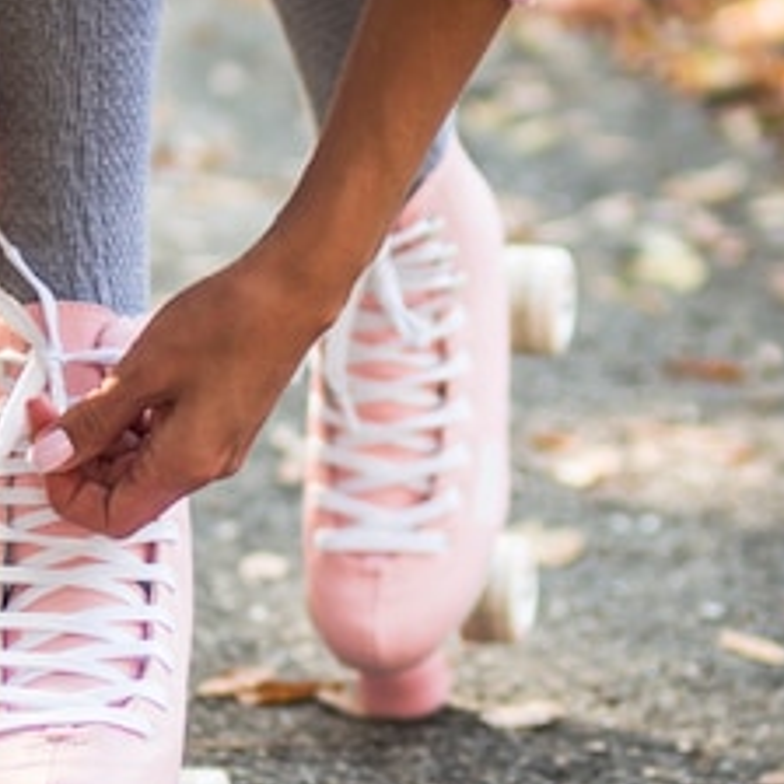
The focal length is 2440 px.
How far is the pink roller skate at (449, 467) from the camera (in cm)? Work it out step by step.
Edges: (459, 146), (387, 720)
Physical span ≈ 37.0 cm
Apparent span = √((459 − 387)² + (720 − 146)²) = 578 px
Distance from the camera = focal length × physical span / apparent span = 2440 × 37.0 / 578 = 156.2 cm
